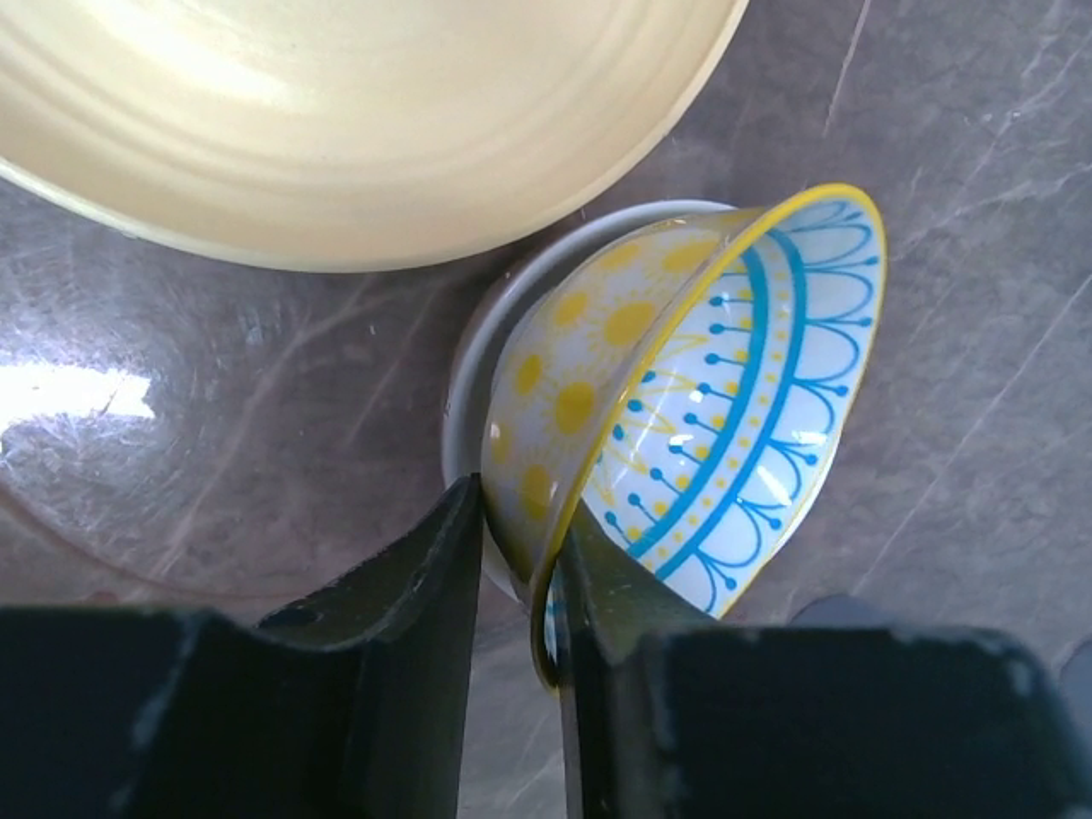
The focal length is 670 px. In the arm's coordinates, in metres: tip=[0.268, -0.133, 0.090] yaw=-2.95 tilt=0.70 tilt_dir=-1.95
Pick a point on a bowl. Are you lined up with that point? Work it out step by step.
Bowl: pixel (676, 388)
Where the gripper would land if lowered vertically: (427, 401)
Offset right in the picture: about 0.063 m
Offset up in the picture: about 0.009 m
Picture right, in the arm's axes = (cos(yaw), sin(yaw)) = (cos(-2.95), sin(-2.95)) = (-0.982, -0.190)
Picture up, in the arm's axes = (-sin(yaw), cos(yaw)) = (0.190, -0.982)
Move = offset right * picture right + offset up * picture up = 0.063 * (-0.982, -0.190) + 0.009 * (0.190, -0.982) = (-0.060, -0.021) m
Goal = tip + move = (0.268, -0.133) + (-0.060, -0.021) = (0.208, -0.154) m
Length of the move = sqrt((-0.060)^2 + (-0.021)^2) = 0.064 m
Lined up (within 0.02 m)? 0.064 >= 0.02, so no
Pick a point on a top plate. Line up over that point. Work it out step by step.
Top plate: pixel (294, 135)
Where the gripper would land if lowered vertically: (427, 401)
Offset right in the picture: about -0.038 m
Offset up in the picture: about 0.076 m
Picture right, in the arm's axes = (cos(yaw), sin(yaw)) = (cos(-2.95), sin(-2.95)) = (-0.982, -0.190)
Picture up, in the arm's axes = (-sin(yaw), cos(yaw)) = (0.190, -0.982)
Move = offset right * picture right + offset up * picture up = -0.038 * (-0.982, -0.190) + 0.076 * (0.190, -0.982) = (0.052, -0.067) m
Goal = tip + move = (0.268, -0.133) + (0.052, -0.067) = (0.320, -0.200) m
Length of the move = sqrt(0.052^2 + (-0.067)^2) = 0.085 m
Already lined up (within 0.02 m)? 0.085 >= 0.02, so no
